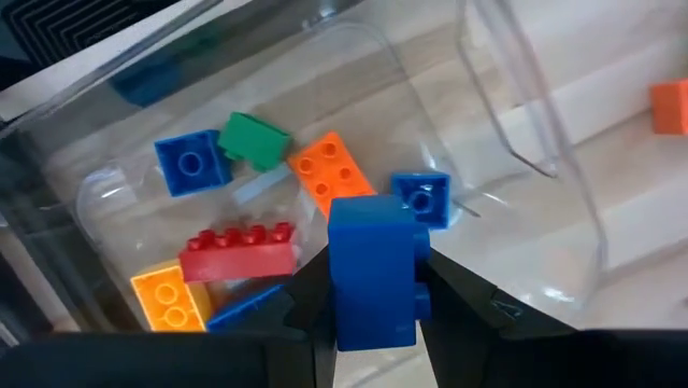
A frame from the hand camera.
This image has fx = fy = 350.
At what distance from the camera does the blue brick at pixel (372, 268) appear?
Answer:
about 8.2 cm
Between pixel (469, 337) and pixel (487, 181), which is further from where the shot was taken?
Answer:
pixel (487, 181)
How far is pixel (44, 73) from where the picture was taken?
Answer:
about 21.0 cm
